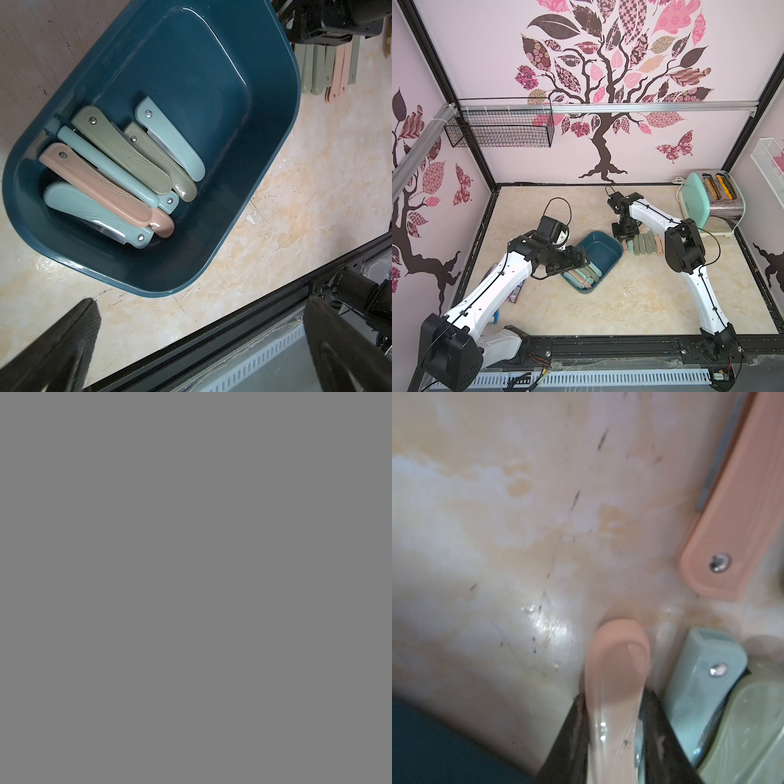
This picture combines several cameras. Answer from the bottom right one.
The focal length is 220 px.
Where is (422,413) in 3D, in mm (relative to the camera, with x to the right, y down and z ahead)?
(-42, -42, 62)

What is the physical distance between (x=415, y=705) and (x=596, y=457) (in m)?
0.127

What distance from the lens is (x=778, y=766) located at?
9.2cm

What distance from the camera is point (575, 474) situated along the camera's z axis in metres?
0.062

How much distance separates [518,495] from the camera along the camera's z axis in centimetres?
6.7

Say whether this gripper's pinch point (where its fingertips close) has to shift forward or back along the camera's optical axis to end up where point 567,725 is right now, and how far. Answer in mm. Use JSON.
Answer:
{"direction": "back", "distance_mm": 18}

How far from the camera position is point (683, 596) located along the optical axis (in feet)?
0.242

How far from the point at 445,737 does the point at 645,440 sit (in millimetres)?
134

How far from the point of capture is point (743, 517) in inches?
2.12

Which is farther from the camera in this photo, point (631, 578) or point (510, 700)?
point (510, 700)

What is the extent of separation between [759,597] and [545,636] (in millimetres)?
79

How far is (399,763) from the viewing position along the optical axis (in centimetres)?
9.1

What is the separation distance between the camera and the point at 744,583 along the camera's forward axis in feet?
0.198

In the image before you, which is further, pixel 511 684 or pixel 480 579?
pixel 511 684

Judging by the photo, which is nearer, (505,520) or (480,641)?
(505,520)

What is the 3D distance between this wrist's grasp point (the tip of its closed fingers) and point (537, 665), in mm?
39

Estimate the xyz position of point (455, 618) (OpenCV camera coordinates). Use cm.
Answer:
(-4.9, 1.1, 8.9)

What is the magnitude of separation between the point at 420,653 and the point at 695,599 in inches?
4.33

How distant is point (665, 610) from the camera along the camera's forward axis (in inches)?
3.02

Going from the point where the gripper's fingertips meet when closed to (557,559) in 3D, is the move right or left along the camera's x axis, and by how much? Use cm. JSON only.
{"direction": "left", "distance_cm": 2.2}

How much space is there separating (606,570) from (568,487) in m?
0.026

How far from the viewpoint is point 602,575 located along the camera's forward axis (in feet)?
0.244

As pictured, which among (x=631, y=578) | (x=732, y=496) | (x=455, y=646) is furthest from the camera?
(x=455, y=646)

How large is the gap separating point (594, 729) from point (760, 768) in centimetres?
8.1

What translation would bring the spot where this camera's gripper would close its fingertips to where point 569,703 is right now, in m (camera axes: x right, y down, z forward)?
(-0.021, -0.001, 0.007)

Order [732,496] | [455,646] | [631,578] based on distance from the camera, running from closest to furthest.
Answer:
[732,496]
[631,578]
[455,646]

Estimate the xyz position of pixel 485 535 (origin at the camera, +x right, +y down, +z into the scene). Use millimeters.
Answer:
(-31, -16, 74)
